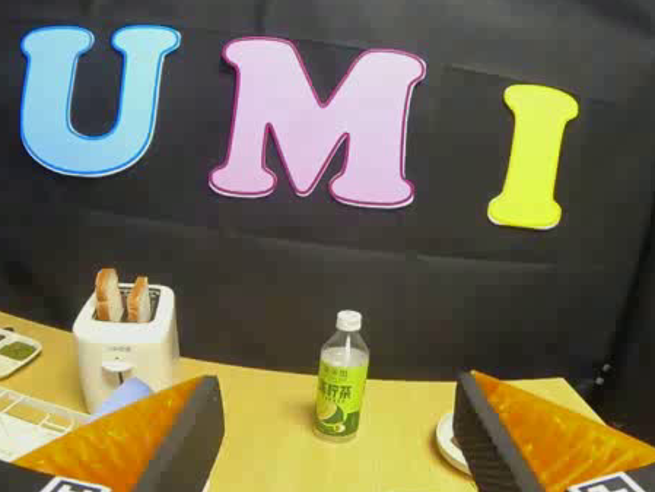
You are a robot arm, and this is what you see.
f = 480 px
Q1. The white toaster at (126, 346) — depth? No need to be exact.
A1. around 52cm

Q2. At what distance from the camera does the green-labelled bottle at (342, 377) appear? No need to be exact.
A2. around 55cm

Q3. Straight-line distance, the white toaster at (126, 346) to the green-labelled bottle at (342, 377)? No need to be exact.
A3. around 26cm

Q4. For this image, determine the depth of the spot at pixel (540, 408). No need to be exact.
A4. around 11cm

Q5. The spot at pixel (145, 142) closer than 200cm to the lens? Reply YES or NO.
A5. YES

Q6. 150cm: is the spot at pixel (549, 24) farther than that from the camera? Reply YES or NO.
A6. NO

